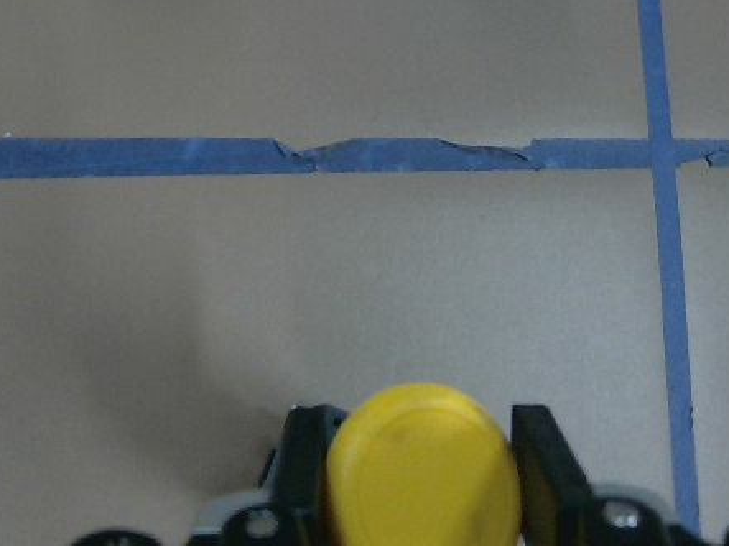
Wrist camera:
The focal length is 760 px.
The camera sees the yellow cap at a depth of 14 centimetres.
